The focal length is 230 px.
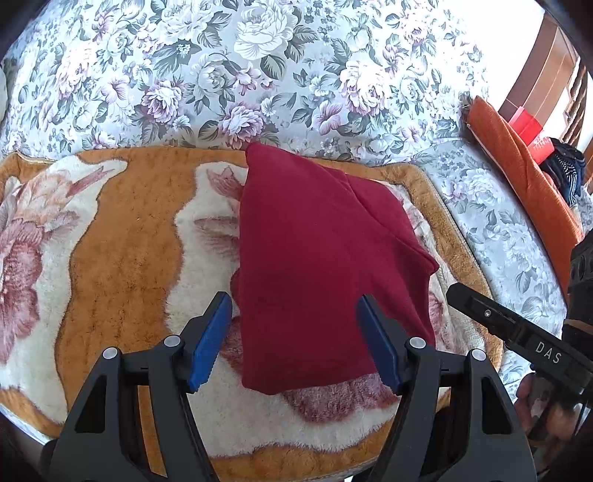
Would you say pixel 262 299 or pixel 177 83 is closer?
pixel 262 299

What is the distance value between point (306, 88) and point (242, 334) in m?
0.393

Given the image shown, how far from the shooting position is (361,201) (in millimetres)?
251

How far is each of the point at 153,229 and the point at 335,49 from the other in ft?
1.414

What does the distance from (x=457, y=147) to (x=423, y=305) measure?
0.467m

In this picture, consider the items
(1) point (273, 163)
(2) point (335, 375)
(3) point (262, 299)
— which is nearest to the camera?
(2) point (335, 375)

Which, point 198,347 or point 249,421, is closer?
point 198,347

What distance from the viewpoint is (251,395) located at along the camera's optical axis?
16.4cm

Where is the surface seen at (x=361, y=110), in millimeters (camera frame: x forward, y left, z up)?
(380, -133, 260)

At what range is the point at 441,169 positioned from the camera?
408 millimetres

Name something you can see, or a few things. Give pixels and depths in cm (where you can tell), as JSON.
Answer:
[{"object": "orange cushion", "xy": [525, 182]}, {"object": "dark red garment", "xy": [318, 260], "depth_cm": 18.1}]

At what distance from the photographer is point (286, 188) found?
225 mm

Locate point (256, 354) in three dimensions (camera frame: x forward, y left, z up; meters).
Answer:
(0.146, 0.026, -0.078)

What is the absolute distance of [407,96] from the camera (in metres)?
0.374

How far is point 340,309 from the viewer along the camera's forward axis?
0.531 ft

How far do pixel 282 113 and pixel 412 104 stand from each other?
0.289m

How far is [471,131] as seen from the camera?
39.3 cm

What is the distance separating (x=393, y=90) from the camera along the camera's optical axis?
0.368 meters
